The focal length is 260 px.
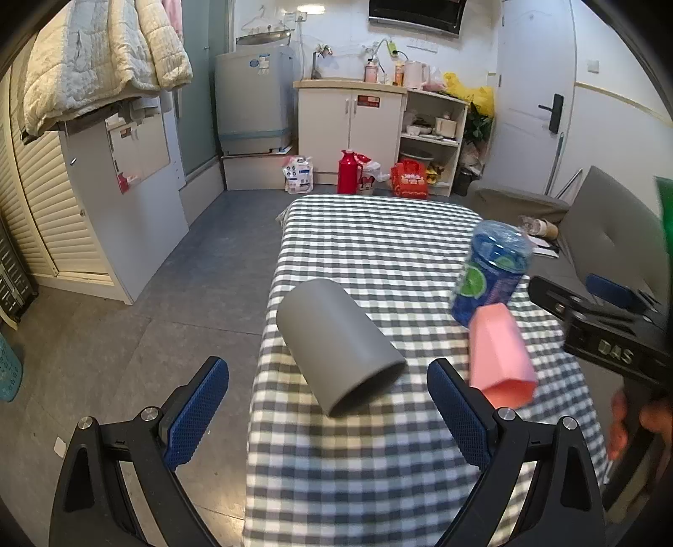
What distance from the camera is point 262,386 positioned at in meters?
0.213

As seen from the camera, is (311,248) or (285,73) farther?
(285,73)

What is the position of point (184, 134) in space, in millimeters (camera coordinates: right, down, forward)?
(-850, -910, 1168)

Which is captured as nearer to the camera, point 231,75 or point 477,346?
point 477,346

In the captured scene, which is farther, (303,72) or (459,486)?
(303,72)

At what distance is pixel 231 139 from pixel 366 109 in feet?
3.139

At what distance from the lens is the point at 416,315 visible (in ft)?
0.910

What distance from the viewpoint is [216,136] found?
1542 millimetres

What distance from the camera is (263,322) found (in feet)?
3.008

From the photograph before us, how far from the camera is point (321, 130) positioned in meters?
1.555

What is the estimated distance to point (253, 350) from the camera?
2.712 ft

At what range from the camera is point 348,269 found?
1.091ft

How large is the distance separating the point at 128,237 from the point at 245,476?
3.336 ft

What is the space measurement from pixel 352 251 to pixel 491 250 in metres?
0.193

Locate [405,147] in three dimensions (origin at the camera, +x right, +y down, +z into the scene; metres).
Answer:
(0.604, -1.091, 1.728)

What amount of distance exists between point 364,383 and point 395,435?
5.3cm

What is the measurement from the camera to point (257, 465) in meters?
0.162

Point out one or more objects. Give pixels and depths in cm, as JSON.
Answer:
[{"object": "table", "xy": [378, 483], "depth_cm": 15.4}]
